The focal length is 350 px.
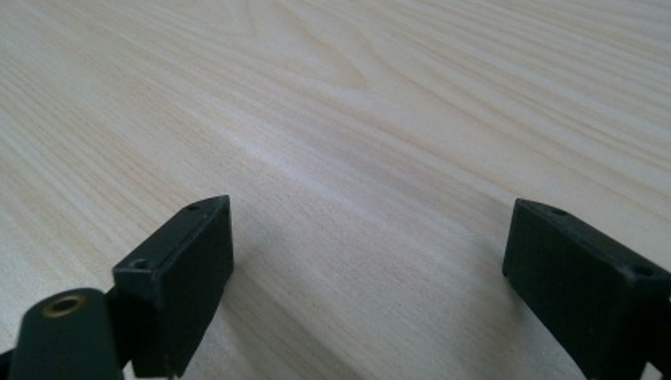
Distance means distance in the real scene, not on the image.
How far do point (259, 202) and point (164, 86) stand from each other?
6.8cm

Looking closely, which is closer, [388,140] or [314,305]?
[314,305]

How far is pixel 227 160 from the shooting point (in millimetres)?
122

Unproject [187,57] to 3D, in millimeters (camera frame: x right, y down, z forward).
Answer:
(-62, -56, 146)

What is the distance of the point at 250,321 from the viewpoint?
9.6cm

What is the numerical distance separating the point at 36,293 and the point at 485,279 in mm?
130

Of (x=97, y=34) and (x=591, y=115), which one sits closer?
(x=591, y=115)

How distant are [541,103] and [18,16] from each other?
0.759ft

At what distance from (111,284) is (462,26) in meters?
0.17

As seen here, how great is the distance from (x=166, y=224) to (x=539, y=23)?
0.17m

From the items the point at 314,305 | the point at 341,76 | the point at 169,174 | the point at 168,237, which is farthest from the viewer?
the point at 341,76

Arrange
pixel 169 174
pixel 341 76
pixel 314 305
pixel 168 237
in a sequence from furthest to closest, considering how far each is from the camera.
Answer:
pixel 341 76 > pixel 169 174 > pixel 314 305 > pixel 168 237

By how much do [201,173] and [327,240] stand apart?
0.162 feet

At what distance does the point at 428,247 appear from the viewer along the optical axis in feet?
0.35

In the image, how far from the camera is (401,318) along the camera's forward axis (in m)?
0.10

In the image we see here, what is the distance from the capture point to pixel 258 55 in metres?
0.15

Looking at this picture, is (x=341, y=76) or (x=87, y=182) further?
(x=341, y=76)

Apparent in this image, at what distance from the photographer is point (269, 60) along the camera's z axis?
146 millimetres

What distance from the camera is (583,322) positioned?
6.5 centimetres

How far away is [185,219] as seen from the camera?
0.07m

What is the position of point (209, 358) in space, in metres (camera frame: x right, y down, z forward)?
(-0.033, 0.044, 0.092)

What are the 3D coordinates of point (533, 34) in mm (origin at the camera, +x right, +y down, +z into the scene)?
(88, -69, 154)

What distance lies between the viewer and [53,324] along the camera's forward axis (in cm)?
5.2
